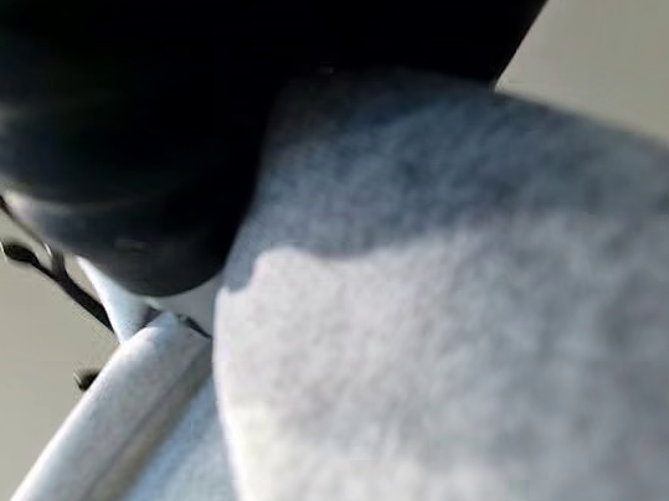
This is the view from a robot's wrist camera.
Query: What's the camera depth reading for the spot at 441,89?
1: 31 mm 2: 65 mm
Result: 2
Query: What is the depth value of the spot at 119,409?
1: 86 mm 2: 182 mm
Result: 1
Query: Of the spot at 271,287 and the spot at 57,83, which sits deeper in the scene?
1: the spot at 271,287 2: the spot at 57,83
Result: 1
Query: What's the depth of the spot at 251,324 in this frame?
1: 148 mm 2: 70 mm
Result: 2
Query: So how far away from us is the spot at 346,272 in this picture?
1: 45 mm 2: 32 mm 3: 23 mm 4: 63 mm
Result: 4
